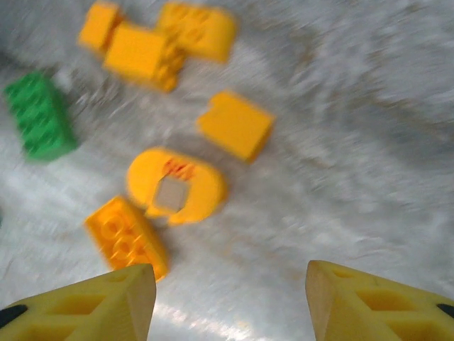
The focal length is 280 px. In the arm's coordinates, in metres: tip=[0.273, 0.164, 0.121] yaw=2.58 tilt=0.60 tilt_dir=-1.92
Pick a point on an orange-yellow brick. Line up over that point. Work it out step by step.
Orange-yellow brick: at (142, 55)
Spot straight below the gripper: (251, 242)
Gap right in the picture ≈ -0.067 m
Gap up in the picture ≈ 0.128 m
Picture right, in the arm's axes = (cos(yaw), sin(yaw)) = (cos(2.58), sin(2.58)) = (-0.846, 0.533)
Picture up, in the arm's axes = (-sin(yaw), cos(yaw)) = (-0.533, -0.846)
Move = gap right * picture right + gap up * picture up = -0.067 * (-0.846, 0.533) + 0.128 * (-0.533, -0.846) = (-0.012, -0.144) m
New position = tip + move = (0.273, 0.164) + (-0.012, -0.144) = (0.261, 0.020) m
Distance to move = sqrt((-0.012)^2 + (-0.144)^2) = 0.144 m
Lined up to begin with (within 0.02 m)? 0.144 >= 0.02, so no
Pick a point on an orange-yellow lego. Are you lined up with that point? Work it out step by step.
Orange-yellow lego: at (128, 241)
Spot straight below the gripper: (251, 242)
Gap right in the picture ≈ -0.081 m
Gap up in the picture ≈ 0.003 m
Picture right, in the arm's axes = (cos(yaw), sin(yaw)) = (cos(2.58), sin(2.58)) = (-0.846, 0.533)
Picture up, in the arm's axes = (-sin(yaw), cos(yaw)) = (-0.533, -0.846)
Move = gap right * picture right + gap up * picture up = -0.081 * (-0.846, 0.533) + 0.003 * (-0.533, -0.846) = (0.067, -0.046) m
New position = tip + move = (0.273, 0.164) + (0.067, -0.046) = (0.340, 0.118) m
Distance to move = sqrt(0.067^2 + (-0.046)^2) = 0.081 m
Lined up (within 0.02 m)? 0.081 >= 0.02, so no
